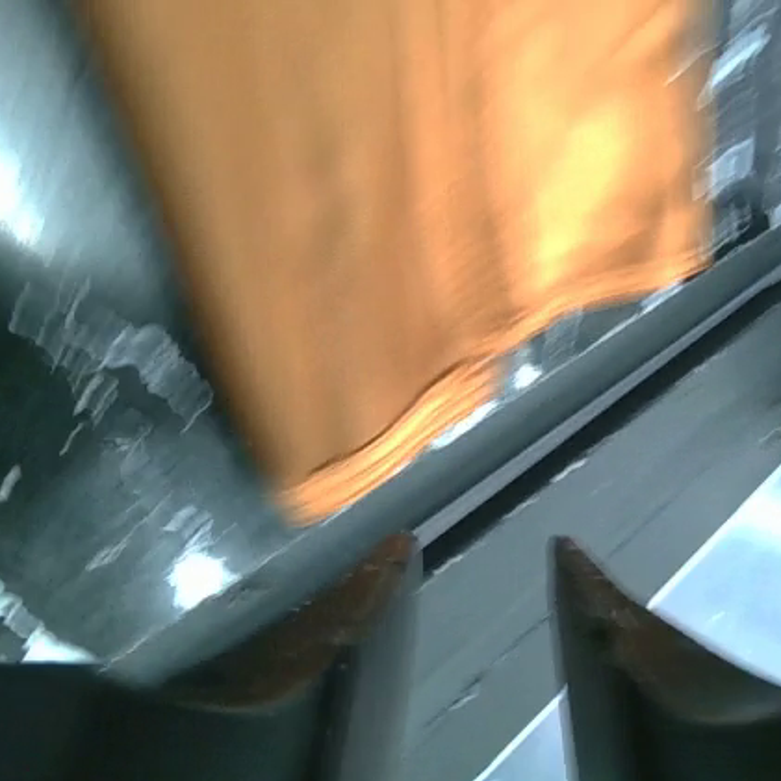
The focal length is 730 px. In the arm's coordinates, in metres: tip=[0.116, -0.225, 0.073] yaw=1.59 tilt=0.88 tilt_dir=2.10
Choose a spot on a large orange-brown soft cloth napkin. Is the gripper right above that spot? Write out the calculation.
Large orange-brown soft cloth napkin: at (397, 184)
Where the gripper would land: (338, 463)
Offset right in the image ≈ 0.026 m
Offset up in the image ≈ 0.063 m
Image right, in the arm's axes = (cos(yaw), sin(yaw)) = (cos(1.59), sin(1.59)) = (-0.019, 1.000)
Image up, in the arm's axes = (-sin(yaw), cos(yaw)) = (-1.000, -0.019)
Move = offset right × image right + offset up × image up = 0.026 × (-0.019, 1.000) + 0.063 × (-1.000, -0.019) = (-0.063, 0.025) m
Target = tip + move = (0.116, -0.225) + (-0.063, 0.025) = (0.053, -0.200) m
Length of the move = √((-0.063)² + 0.025²) = 0.068 m
Lined up (within 0.02 m)? 0.068 ≥ 0.02, so no
